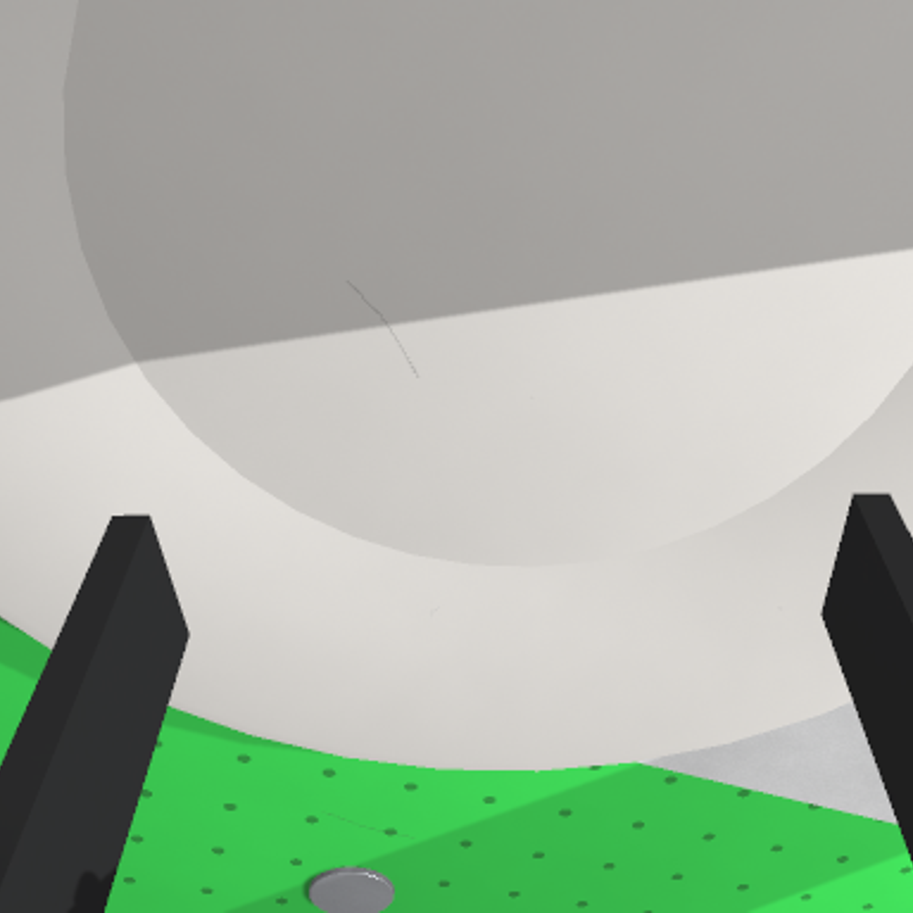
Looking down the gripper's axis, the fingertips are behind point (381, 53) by 8 cm.
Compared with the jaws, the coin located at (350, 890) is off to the left.
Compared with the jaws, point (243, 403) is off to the left.
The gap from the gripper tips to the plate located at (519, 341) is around 8 cm.
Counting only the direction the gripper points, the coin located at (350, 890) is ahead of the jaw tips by 8 cm.
